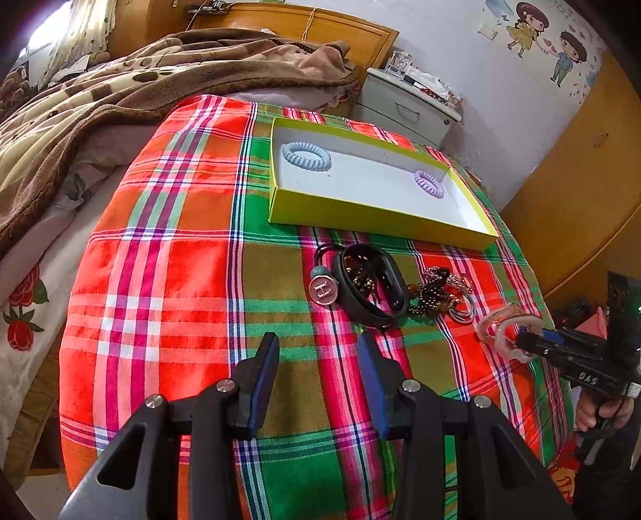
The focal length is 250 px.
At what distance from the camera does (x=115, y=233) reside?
13.8cm

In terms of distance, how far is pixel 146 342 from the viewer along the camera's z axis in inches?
4.42

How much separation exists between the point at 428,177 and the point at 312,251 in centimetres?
26.1

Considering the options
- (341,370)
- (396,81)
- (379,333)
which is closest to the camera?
(341,370)

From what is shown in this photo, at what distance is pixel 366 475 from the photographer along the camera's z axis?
0.349 ft

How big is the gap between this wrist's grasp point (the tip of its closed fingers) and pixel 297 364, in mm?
22

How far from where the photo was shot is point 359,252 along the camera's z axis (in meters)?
0.19

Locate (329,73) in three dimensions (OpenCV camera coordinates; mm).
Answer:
(43, -693, 634)

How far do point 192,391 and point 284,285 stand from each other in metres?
0.09

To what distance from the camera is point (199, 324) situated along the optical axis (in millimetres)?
130

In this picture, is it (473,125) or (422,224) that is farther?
(473,125)

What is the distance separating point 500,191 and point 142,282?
1.67m

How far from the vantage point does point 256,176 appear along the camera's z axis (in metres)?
0.22

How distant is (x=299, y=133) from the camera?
0.859ft

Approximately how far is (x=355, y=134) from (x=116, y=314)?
313mm

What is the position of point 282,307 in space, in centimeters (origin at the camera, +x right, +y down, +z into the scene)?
(-2.2, 2.1, 15.4)

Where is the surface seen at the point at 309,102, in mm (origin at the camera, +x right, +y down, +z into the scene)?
(-22, -488, 571)

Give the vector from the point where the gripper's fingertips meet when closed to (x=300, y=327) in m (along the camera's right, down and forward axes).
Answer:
(-0.010, -0.002, 0.021)

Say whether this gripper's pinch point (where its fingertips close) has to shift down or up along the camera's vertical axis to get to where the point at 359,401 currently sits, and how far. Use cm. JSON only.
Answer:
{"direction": "down", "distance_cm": 4.3}

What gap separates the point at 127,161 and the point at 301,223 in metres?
0.36

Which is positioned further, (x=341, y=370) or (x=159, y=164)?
(x=159, y=164)

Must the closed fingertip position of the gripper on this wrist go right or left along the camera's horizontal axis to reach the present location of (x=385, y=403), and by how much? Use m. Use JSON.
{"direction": "right", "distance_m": 0.023}

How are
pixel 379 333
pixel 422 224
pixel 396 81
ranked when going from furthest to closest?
1. pixel 396 81
2. pixel 422 224
3. pixel 379 333

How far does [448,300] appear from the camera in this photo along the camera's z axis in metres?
0.18

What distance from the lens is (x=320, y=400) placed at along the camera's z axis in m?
0.13

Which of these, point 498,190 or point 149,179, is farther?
point 498,190

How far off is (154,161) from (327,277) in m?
0.21
